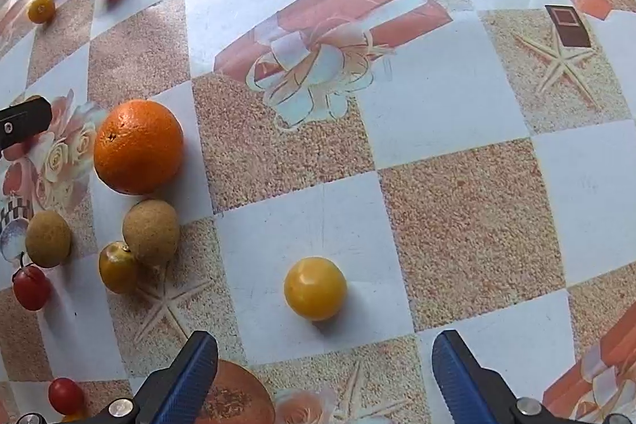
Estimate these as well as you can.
[request] From this camera angle, which side of the tan round fruit near (150, 225) should you search to find the yellow tomato near (314, 282): right or left?
[reply] right
[request] Slicing the image top to bottom at a point between the yellow tomato near (314, 282) and the tan round fruit near (150, 225), would the tan round fruit near (150, 225) be in the right or left half?
[reply] left
